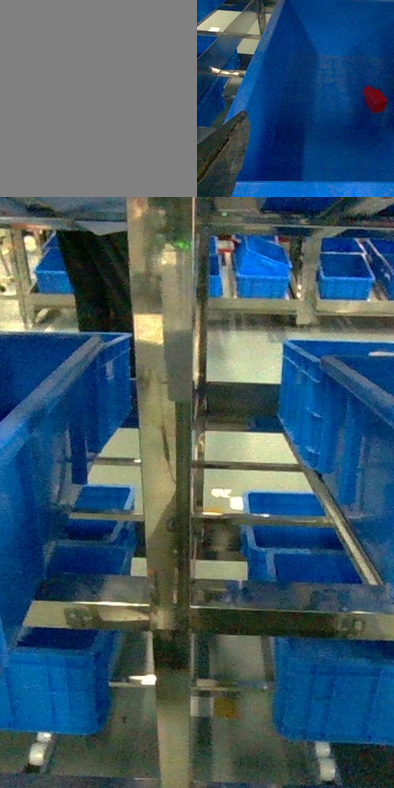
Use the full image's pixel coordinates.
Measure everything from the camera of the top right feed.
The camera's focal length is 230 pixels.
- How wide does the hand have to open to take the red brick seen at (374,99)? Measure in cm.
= 4.6
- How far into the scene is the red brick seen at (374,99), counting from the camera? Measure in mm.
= 485
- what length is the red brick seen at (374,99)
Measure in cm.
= 6.4
